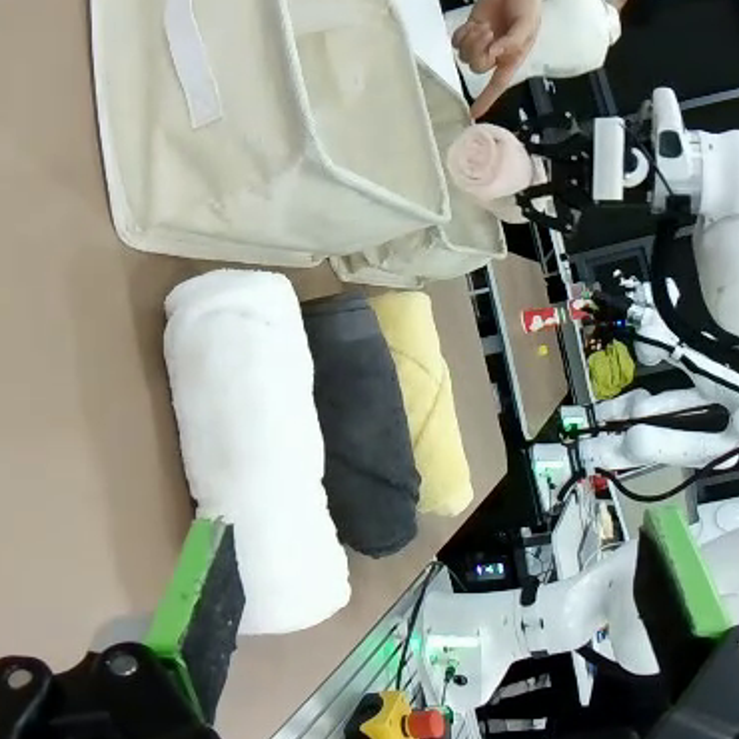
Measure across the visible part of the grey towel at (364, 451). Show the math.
True size ≈ 20.3 cm
Edge pixels: (332, 298), (387, 554)
Size in the image = sqrt((387 - 332)^2 + (554 - 298)^2) = 262 px
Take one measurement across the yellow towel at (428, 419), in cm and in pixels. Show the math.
True size ≈ 22.1 cm
Edge pixels: (399, 293), (451, 514)
Size in the image = sqrt((451 - 399)^2 + (514 - 293)^2) = 227 px
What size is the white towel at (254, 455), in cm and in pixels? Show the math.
True size ≈ 20.7 cm
Edge pixels: (223, 269), (285, 631)
Size in the image = sqrt((285 - 223)^2 + (631 - 269)^2) = 367 px
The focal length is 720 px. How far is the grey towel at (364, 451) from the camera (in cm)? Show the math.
Depth = focal length * true size / size in the image = 720 * 20.3 / 262 = 55.8 cm
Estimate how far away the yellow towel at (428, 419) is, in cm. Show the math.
Depth = focal length * true size / size in the image = 720 * 22.1 / 227 = 70.1 cm
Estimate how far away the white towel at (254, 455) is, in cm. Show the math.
Depth = focal length * true size / size in the image = 720 * 20.7 / 367 = 40.6 cm
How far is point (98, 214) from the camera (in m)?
0.383
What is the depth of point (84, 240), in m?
0.369
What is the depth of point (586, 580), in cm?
102.5
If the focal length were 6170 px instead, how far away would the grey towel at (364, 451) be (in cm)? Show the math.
Depth = focal length * true size / size in the image = 6170 * 20.3 / 262 = 478.1 cm
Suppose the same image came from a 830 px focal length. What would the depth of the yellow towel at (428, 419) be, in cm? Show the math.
Depth = focal length * true size / size in the image = 830 * 22.1 / 227 = 80.8 cm
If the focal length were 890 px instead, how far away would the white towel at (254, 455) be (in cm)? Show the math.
Depth = focal length * true size / size in the image = 890 * 20.7 / 367 = 50.2 cm
